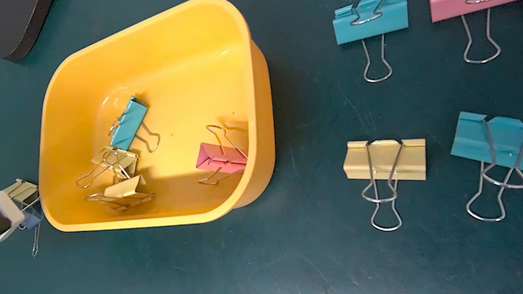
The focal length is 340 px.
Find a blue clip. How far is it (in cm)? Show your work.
Location: (507, 131)
Opposite edges: (504, 166), (514, 118)
Apparent size = √((514 - 504)² + (166 - 118)²) = 49 px
Actual size ≈ 2.9 cm
Distance from the camera = focal length × actual size / apparent size = 340 × 2.9 / 49 = 20.1 cm
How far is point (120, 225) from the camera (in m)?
0.269
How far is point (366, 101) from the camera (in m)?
0.257
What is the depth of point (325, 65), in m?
0.277
